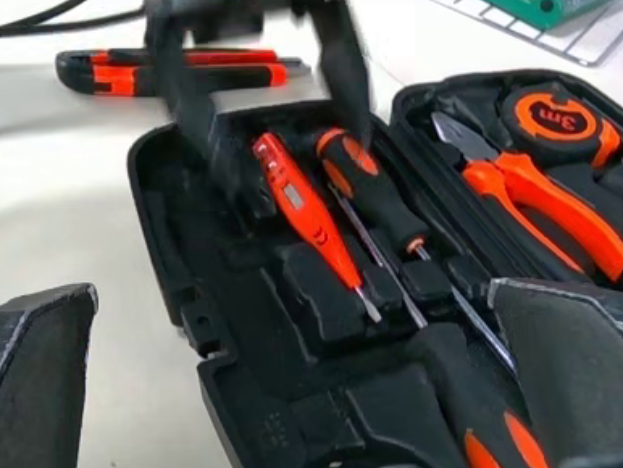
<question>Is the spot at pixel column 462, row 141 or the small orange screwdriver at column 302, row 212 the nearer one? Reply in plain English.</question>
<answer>The spot at pixel column 462, row 141 and the small orange screwdriver at column 302, row 212 differ in depth, and the closer of them is the small orange screwdriver at column 302, row 212.</answer>
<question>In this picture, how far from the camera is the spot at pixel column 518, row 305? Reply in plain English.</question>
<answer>From the lens, the spot at pixel column 518, row 305 is about 9.5 cm away.</answer>
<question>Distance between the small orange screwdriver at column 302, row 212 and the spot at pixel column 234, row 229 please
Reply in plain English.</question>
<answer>The spot at pixel column 234, row 229 lies at a distance from the small orange screwdriver at column 302, row 212 of about 3.1 cm.</answer>
